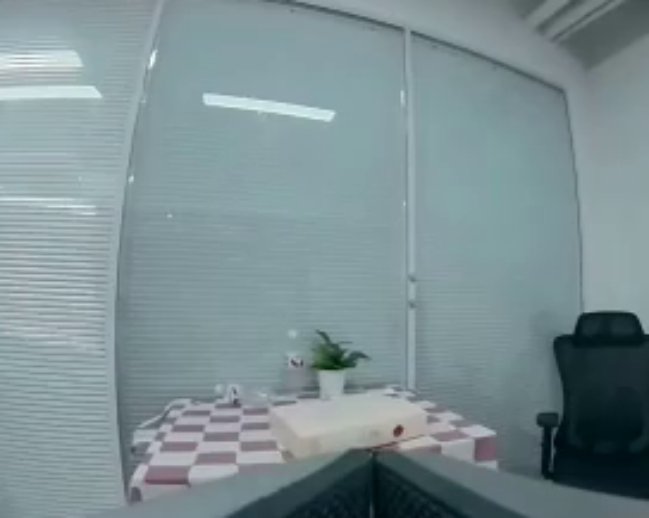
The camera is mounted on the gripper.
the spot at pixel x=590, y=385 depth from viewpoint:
1.33 m
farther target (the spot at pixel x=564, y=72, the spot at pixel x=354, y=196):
the spot at pixel x=564, y=72
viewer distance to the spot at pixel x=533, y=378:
1.53 m
